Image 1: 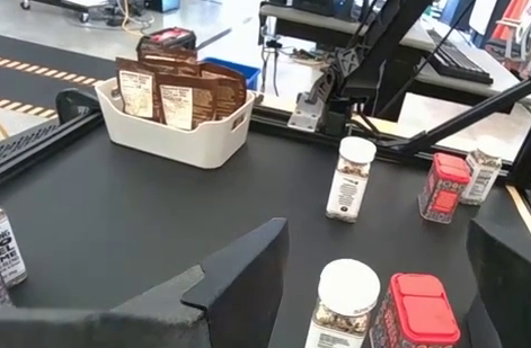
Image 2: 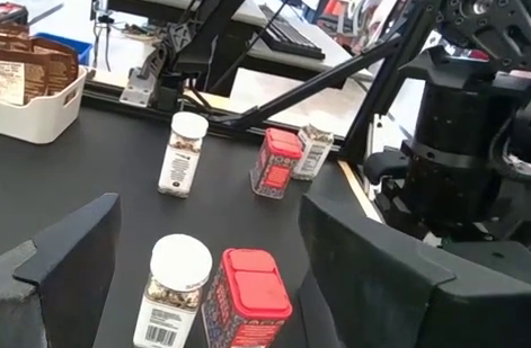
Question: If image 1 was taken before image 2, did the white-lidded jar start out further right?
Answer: yes

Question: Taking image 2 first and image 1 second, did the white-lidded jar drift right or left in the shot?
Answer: right

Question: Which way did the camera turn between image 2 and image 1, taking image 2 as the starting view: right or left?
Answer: left

